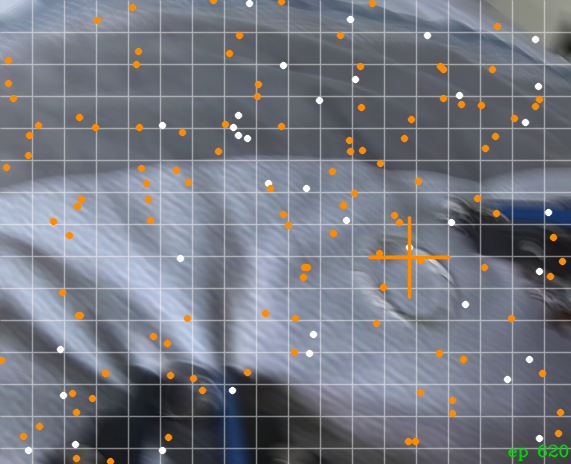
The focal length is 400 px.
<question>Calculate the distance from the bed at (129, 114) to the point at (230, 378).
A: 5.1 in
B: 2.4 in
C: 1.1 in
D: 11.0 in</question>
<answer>A: 5.1 in</answer>
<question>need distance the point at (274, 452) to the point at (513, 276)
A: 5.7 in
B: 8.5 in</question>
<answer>A: 5.7 in</answer>
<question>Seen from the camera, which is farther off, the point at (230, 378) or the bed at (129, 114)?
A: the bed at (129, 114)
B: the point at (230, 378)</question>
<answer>A: the bed at (129, 114)</answer>
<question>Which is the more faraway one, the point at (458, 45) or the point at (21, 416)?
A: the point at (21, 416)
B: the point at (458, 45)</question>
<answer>B: the point at (458, 45)</answer>
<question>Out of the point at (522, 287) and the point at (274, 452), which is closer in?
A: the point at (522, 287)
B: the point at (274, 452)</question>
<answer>B: the point at (274, 452)</answer>
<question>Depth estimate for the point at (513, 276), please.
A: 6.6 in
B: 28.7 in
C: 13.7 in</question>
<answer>A: 6.6 in</answer>
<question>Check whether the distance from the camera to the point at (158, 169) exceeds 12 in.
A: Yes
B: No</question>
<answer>B: No</answer>
